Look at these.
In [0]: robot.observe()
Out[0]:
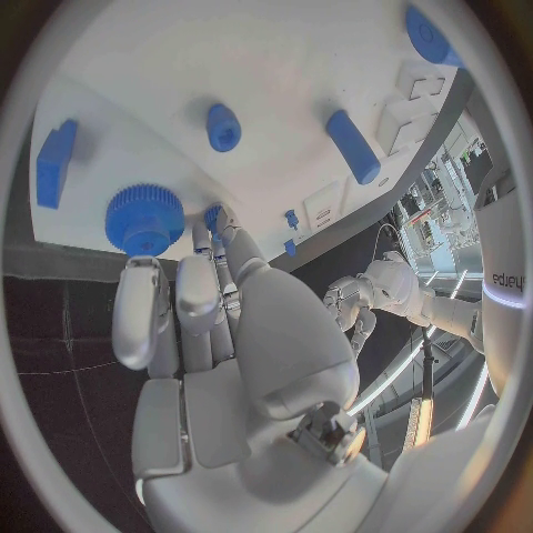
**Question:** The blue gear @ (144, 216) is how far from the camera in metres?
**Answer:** The camera depth at the blue gear @ (144, 216) is 0.081 m.

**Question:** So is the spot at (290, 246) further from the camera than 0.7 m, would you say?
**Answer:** no

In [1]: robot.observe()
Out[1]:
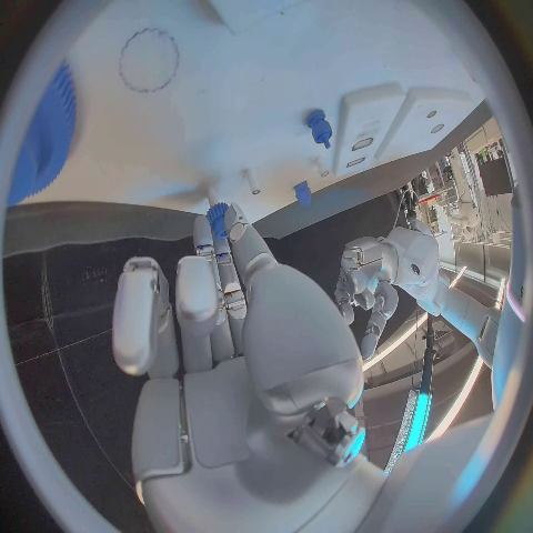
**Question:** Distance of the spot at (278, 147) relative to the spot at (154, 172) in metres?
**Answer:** The estimated distance from the spot at (278, 147) to the spot at (154, 172) is 0.097 m.

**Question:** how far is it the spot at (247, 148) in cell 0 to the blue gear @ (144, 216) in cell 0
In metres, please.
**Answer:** The straight-line distance between the spot at (247, 148) in cell 0 and the blue gear @ (144, 216) in cell 0 is 0.076 m.

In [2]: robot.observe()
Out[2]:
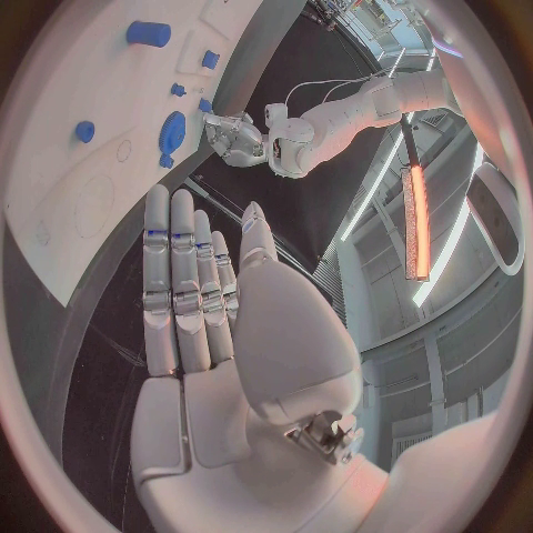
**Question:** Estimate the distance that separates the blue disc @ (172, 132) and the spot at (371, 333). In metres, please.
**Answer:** The straight-line distance between the blue disc @ (172, 132) and the spot at (371, 333) is 2.582 m.

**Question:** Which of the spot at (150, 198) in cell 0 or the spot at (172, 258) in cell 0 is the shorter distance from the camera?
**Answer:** Out of the spot at (150, 198) in cell 0 and the spot at (172, 258) in cell 0, closest to the camera is the spot at (150, 198) in cell 0.

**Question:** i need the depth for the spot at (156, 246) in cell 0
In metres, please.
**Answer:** In camera coordinates, the spot at (156, 246) in cell 0 has a depth of 0.100 m.

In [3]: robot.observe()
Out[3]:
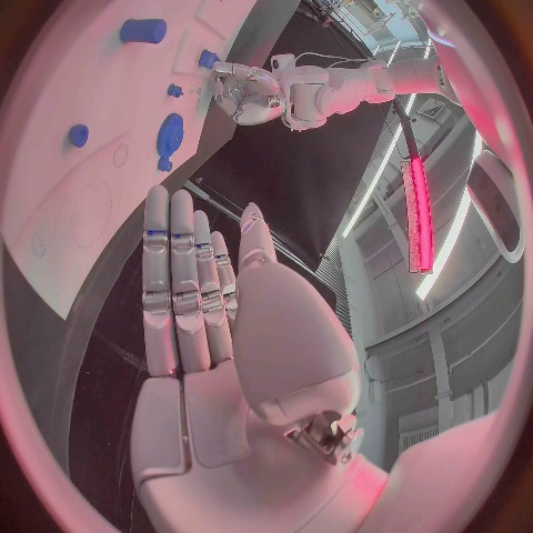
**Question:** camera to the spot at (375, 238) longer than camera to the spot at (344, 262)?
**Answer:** yes

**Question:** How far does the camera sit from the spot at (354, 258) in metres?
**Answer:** From the lens, the spot at (354, 258) is about 2.208 m away.

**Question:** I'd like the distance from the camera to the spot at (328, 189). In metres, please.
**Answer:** Looking through the camera, the spot at (328, 189) is about 1.152 m away.

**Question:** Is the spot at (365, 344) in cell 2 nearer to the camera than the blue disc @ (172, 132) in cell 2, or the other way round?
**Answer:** Looking at the blue disc @ (172, 132) in cell 2 and the spot at (365, 344) in cell 2, what sits nearer the lens is the blue disc @ (172, 132) in cell 2.

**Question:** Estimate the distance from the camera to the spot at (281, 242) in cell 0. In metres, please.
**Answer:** The estimated depth of the spot at (281, 242) in cell 0 from the camera is 0.295 m.

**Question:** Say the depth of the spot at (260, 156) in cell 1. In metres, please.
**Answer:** The camera's distance to the spot at (260, 156) in cell 1 comes out to 0.116 m.

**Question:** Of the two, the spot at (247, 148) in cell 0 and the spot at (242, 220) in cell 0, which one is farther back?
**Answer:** Of the spot at (247, 148) in cell 0 and the spot at (242, 220) in cell 0, the more distant from the viewpoint is the spot at (242, 220) in cell 0.

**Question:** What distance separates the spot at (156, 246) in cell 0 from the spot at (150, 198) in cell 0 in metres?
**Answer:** The distance from the spot at (156, 246) in cell 0 to the spot at (150, 198) in cell 0 is 0.034 m.

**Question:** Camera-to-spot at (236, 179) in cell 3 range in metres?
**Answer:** The distance from the camera to the spot at (236, 179) in cell 3 is 1.025 m.

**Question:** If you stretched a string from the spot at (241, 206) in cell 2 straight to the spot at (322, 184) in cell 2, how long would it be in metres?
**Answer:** A string stretched from the spot at (241, 206) in cell 2 to the spot at (322, 184) in cell 2 would measure 0.690 m.

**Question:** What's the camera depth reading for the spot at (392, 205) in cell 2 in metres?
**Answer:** The distance from the camera to the spot at (392, 205) in cell 2 is 2.258 m.

